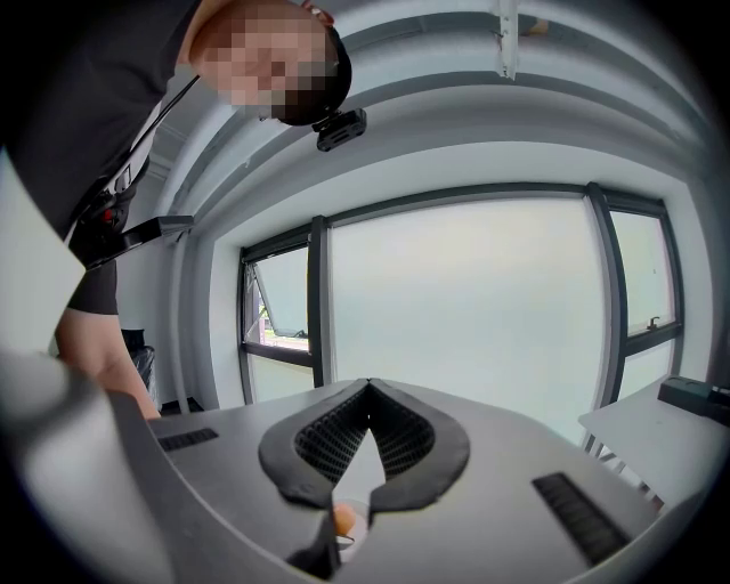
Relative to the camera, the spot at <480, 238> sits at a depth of 74 centimetres.
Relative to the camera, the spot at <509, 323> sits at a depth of 67 centimetres.
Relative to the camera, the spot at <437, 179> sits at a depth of 67 centimetres.
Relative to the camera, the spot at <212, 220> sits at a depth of 116 centimetres.
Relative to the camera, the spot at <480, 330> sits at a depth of 72 centimetres.
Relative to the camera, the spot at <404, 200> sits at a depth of 82 centimetres.
